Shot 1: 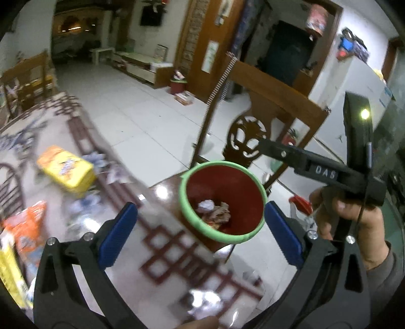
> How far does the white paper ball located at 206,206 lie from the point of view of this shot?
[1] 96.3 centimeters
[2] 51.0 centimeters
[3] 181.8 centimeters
[2] 51.0 centimeters
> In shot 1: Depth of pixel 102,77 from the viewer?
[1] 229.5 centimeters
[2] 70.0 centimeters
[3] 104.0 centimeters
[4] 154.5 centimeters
[1] 229.5 centimeters
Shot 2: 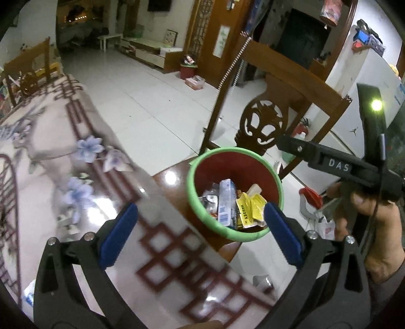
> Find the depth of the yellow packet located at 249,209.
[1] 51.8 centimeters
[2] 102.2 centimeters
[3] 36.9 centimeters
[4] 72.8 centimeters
[3] 36.9 centimeters
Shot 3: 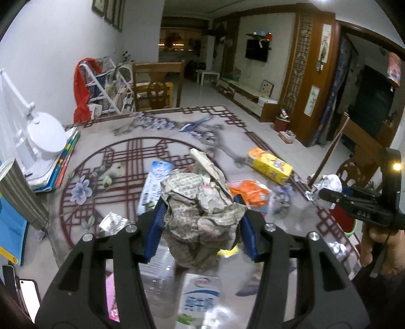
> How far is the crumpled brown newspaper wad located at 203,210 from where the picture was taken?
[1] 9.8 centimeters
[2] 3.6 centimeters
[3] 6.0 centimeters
[1] 9.8 centimeters
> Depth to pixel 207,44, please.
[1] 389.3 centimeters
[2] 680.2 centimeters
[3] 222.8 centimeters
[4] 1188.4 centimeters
[1] 389.3 centimeters
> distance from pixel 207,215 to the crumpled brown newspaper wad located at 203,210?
0.5 centimeters
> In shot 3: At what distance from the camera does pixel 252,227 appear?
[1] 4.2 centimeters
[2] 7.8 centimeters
[2] 7.8 centimeters
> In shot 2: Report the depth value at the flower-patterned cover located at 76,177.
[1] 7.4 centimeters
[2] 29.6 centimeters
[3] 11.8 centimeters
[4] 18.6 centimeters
[4] 18.6 centimeters
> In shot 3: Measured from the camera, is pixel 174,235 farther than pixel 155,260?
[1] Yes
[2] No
[2] No
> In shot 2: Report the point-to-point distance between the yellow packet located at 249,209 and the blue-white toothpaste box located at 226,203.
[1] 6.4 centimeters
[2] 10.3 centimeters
[1] 6.4 centimeters
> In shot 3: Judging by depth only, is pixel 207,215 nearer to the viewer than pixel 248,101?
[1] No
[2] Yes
[2] Yes
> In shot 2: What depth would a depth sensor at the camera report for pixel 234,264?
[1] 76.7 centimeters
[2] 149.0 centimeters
[1] 76.7 centimeters
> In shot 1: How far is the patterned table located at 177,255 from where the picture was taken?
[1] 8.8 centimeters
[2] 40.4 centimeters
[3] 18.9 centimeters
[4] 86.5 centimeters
[3] 18.9 centimeters
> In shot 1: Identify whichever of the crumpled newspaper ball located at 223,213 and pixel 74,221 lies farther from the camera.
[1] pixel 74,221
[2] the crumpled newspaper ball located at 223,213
[2] the crumpled newspaper ball located at 223,213
